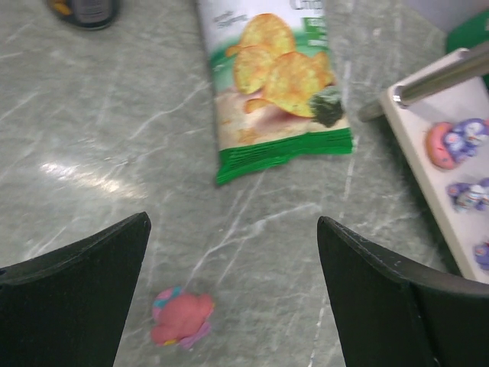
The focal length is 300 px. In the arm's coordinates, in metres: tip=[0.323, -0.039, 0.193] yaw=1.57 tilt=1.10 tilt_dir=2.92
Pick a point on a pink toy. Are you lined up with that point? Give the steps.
Pink toy: at (180, 313)
Spot straight below the gripper: (169, 229)
Error right in the picture ≈ 0.005 m
Error up in the picture ≈ -0.073 m
Picture right, in the arm's axes = (cos(yaw), sin(yaw)) = (cos(1.57), sin(1.57)) = (0.001, 1.000)
Picture up, in the arm's axes = (-sin(yaw), cos(yaw)) = (-1.000, 0.001)
Move = error right × picture right + error up × picture up = 0.005 × (0.001, 1.000) + (-0.073) × (-1.000, 0.001) = (0.073, 0.005) m
New position = tip + move = (0.323, -0.039) + (0.073, 0.005) = (0.396, -0.034) m
Distance to move = √(0.073² + 0.005²) = 0.073 m
Lined up (within 0.02 m)? 0.073 ≥ 0.02, so no
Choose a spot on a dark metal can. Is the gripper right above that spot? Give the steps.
Dark metal can: at (87, 14)
Spot straight below the gripper: (169, 229)
Error right in the picture ≈ -0.093 m
Error up in the picture ≈ 0.200 m
Picture right, in the arm's axes = (cos(yaw), sin(yaw)) = (cos(1.57), sin(1.57)) = (0.001, 1.000)
Picture up, in the arm's axes = (-sin(yaw), cos(yaw)) = (-1.000, 0.001)
Move = error right × picture right + error up × picture up = -0.093 × (0.001, 1.000) + 0.200 × (-1.000, 0.001) = (-0.200, -0.093) m
New position = tip + move = (0.323, -0.039) + (-0.200, -0.093) = (0.123, -0.132) m
Distance to move = √((-0.200)² + (-0.093)²) = 0.221 m
Lined up (within 0.02 m)? 0.221 ≥ 0.02, so no
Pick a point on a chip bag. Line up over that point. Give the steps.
Chip bag: at (279, 110)
Spot straight below the gripper: (169, 229)
Error right in the picture ≈ 0.090 m
Error up in the picture ≈ 0.118 m
Picture right, in the arm's axes = (cos(yaw), sin(yaw)) = (cos(1.57), sin(1.57)) = (0.001, 1.000)
Picture up, in the arm's axes = (-sin(yaw), cos(yaw)) = (-1.000, 0.001)
Move = error right × picture right + error up × picture up = 0.090 × (0.001, 1.000) + 0.118 × (-1.000, 0.001) = (-0.118, 0.090) m
New position = tip + move = (0.323, -0.039) + (-0.118, 0.090) = (0.205, 0.051) m
Distance to move = √((-0.118)² + 0.090²) = 0.148 m
Lined up to begin with (within 0.02 m)? 0.148 ≥ 0.02, so no
